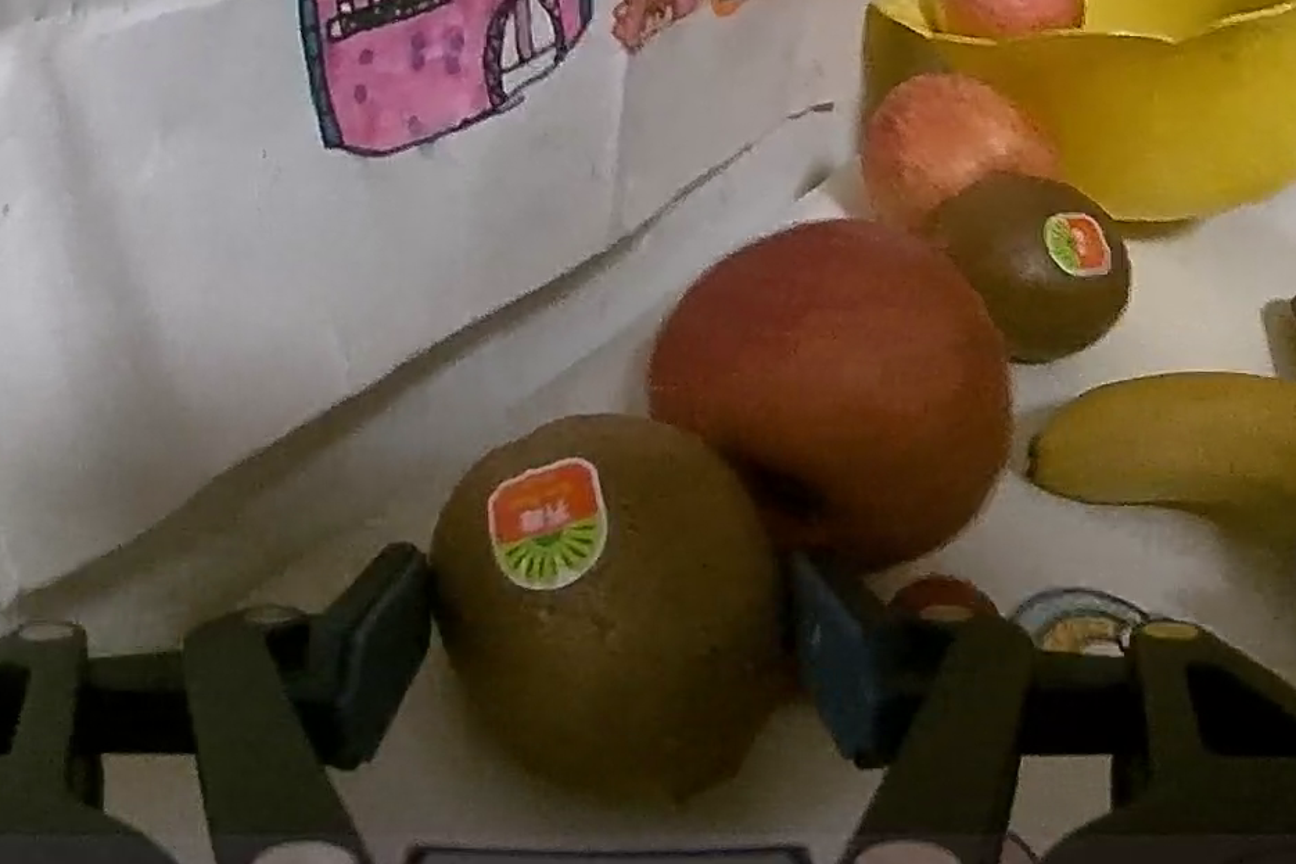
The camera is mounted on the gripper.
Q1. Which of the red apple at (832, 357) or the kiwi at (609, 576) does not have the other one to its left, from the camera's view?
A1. the kiwi

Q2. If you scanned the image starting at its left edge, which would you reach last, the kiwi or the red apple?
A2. the red apple

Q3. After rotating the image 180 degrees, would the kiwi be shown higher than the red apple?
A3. yes

